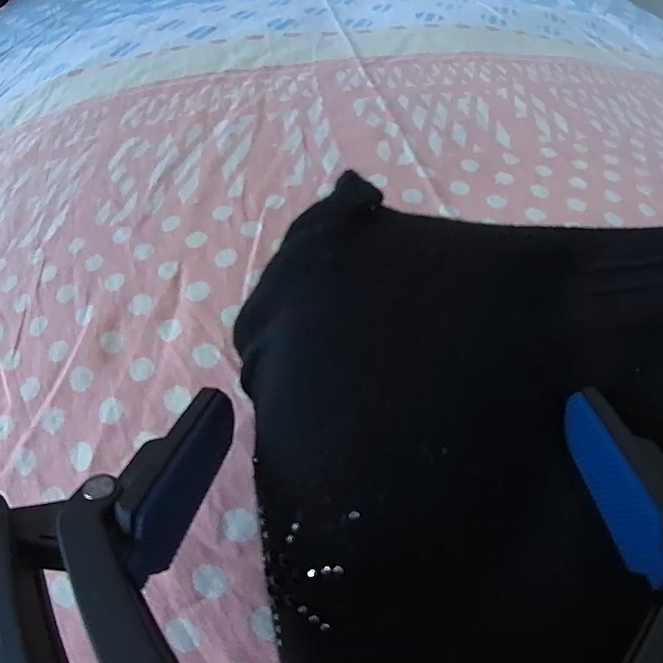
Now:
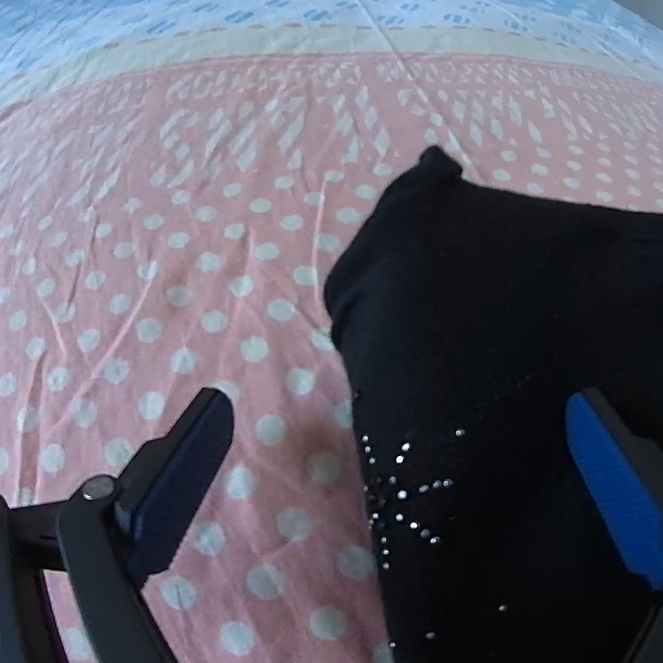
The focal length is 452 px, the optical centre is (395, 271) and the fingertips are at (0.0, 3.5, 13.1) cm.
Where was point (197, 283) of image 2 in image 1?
[129, 328]
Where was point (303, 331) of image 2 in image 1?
[226, 378]
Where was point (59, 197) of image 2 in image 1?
[13, 238]
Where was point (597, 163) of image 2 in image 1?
[571, 166]
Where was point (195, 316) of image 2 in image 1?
[124, 364]
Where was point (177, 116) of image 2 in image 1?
[127, 146]
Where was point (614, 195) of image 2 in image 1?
[587, 203]
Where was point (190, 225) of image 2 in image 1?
[127, 264]
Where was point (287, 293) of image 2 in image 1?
[213, 337]
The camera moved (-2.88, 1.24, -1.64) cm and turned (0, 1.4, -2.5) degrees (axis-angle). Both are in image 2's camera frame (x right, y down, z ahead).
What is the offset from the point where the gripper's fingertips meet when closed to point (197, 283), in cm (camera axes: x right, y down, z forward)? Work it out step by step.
In image 1: (129, 328)
Lens distortion: too large to triangulate
Estimated depth ≈ 16.1 cm
Right of the camera ≈ -7.6 cm
Down from the camera ≈ 0.5 cm
Offset = (right, down, depth) - fingertips = (-7.6, 0.5, 16.1) - (0.0, 3.5, 13.1) = (-7.6, -3.0, 3.0) cm
Between the fingers? no
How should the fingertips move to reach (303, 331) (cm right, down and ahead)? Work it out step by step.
In image 1: (226, 378)
Lens distortion: too large to triangulate
Estimated depth ≈ 15.4 cm
Right of the camera = (x - centre x) · depth / focal length = (303 - 395) · 15.4 / 452 = -3.1 cm
Down from the camera = (y - centre y) · depth / focal length = (331 - 271) · 15.4 / 452 = 2.0 cm
Offset = (right, down, depth) - fingertips = (-3.1, 2.0, 15.4) - (0.0, 3.5, 13.1) = (-3.1, -1.5, 2.3) cm
Between the fingers? no
